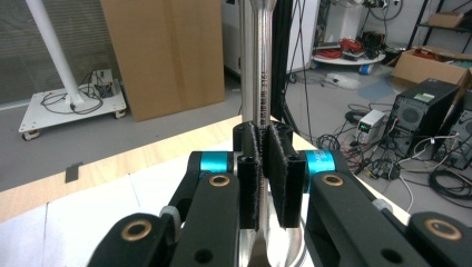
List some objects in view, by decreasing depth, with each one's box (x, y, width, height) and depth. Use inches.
- red cable: [316, 49, 27, 10], 100.3 in
- white wheeled stand: [313, 55, 72, 21], 96.9 in
- red cable: [340, 39, 23, 13], 96.8 in
- cardboard box: [427, 12, 36, 16], 84.1 in
- cardboard box: [392, 47, 80, 52], 79.8 in
- white wheeled stand: [19, 0, 107, 140], 65.3 in
- cardboard box: [101, 0, 124, 121], 64.4 in
- white power supply box: [355, 110, 30, 34], 56.3 in
- black computer tower: [434, 90, 38, 79], 50.5 in
- black computer tower: [383, 79, 76, 79], 49.1 in
- black tape piece: [66, 161, 17, 23], 17.8 in

